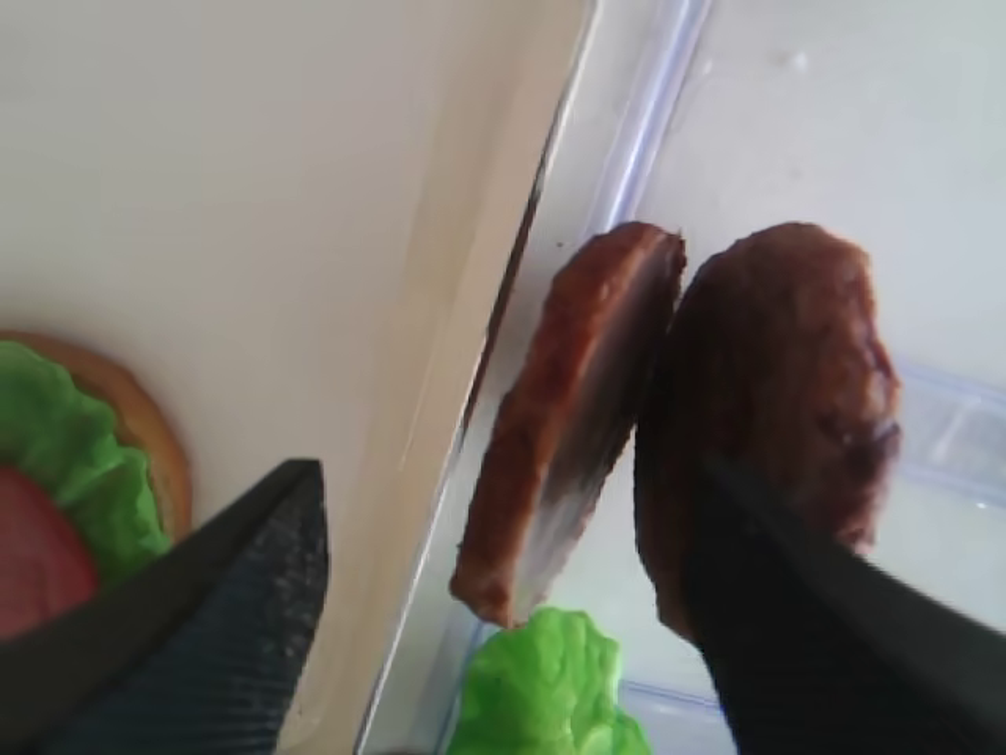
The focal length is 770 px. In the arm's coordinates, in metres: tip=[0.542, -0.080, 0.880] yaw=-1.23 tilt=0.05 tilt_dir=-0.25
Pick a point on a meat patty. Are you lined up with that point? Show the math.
Meat patty: at (777, 381)
Where the gripper would land: (502, 481)
Gap right in the picture ≈ 0.048 m
Gap up in the picture ≈ 0.016 m
Picture right, in the arm's axes = (cos(yaw), sin(yaw)) = (cos(-1.23), sin(-1.23)) = (0.334, -0.942)
Picture up, in the arm's axes = (-sin(yaw), cos(yaw)) = (0.942, 0.334)
Move = gap right × picture right + gap up × picture up = 0.048 × (0.334, -0.942) + 0.016 × (0.942, 0.334) = (0.031, -0.040) m
Target = tip + move = (0.542, -0.080) + (0.031, -0.040) = (0.573, -0.120) m
Distance to move = √(0.031² + (-0.040)²) = 0.051 m
Lined up (within 0.02 m)? 0.051 ≥ 0.02, so no
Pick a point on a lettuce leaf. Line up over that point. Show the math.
Lettuce leaf: at (57, 431)
Where the gripper would land: (502, 481)
Gap right in the picture ≈ -0.106 m
Gap up in the picture ≈ -0.017 m (measured in the arm's xy plane; from this camera angle, the point appears above the landing spot)
Picture right, in the arm's axes = (cos(yaw), sin(yaw)) = (cos(-1.23), sin(-1.23)) = (0.334, -0.942)
Picture up, in the arm's axes = (-sin(yaw), cos(yaw)) = (0.942, 0.334)
Move = gap right × picture right + gap up × picture up = -0.106 × (0.334, -0.942) + (-0.017) × (0.942, 0.334) = (-0.051, 0.094) m
Target = tip + move = (0.542, -0.080) + (-0.051, 0.094) = (0.491, 0.014) m
Distance to move = √((-0.051)² + 0.094²) = 0.107 m
Lined up already (within 0.02 m)? 0.107 ≥ 0.02, so no
